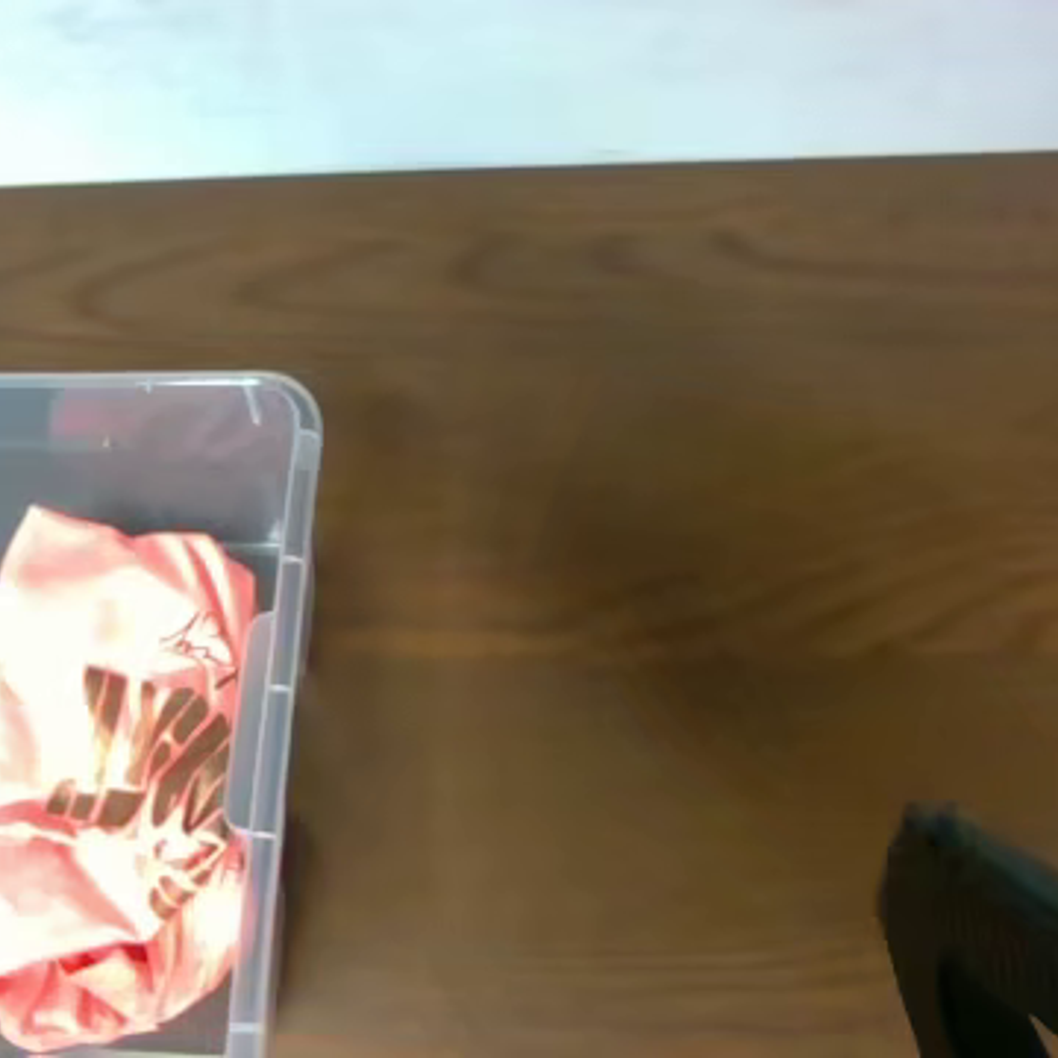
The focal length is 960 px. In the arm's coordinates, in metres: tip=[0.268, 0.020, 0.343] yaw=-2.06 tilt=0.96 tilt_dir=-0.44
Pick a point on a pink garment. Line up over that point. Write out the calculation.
Pink garment: pixel (95, 856)
Spot straight below the gripper: (470, 1030)
Error right in the image ≈ -0.146 m
Error up in the image ≈ 0.057 m
Image right, in the arm's axes = (cos(yaw), sin(yaw)) = (cos(-2.06), sin(-2.06)) = (-0.470, -0.883)
Image up, in the arm's axes = (-sin(yaw), cos(yaw)) = (0.883, -0.470)
Move = error right × image right + error up × image up = -0.146 × (-0.470, -0.883) + 0.057 × (0.883, -0.470) = (0.119, 0.102) m
Target = tip + move = (0.268, 0.020) + (0.119, 0.102) = (0.387, 0.122) m
Distance to move = √(0.119² + 0.102²) = 0.157 m
Lined up to begin with (within 0.02 m)? 0.157 ≥ 0.02, so no
